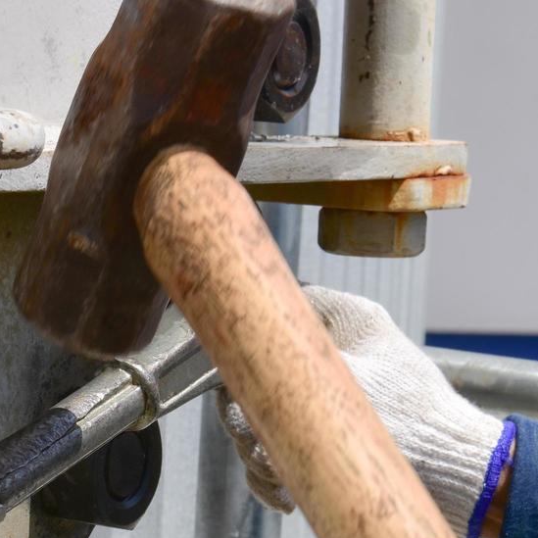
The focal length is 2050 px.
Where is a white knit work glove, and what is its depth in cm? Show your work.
Position in the image: (400, 406)
Endpoints: (223, 389), (489, 460)
Apparent size = √((489 - 223)² + (460 - 389)²) = 275 px
Physical size ≈ 15.4 cm
Distance from the camera = focal length × physical size / apparent size = 2050 × 15.4 / 275 = 114.8 cm
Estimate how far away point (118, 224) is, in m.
0.920
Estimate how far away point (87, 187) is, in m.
0.911
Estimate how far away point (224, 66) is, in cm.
90.3
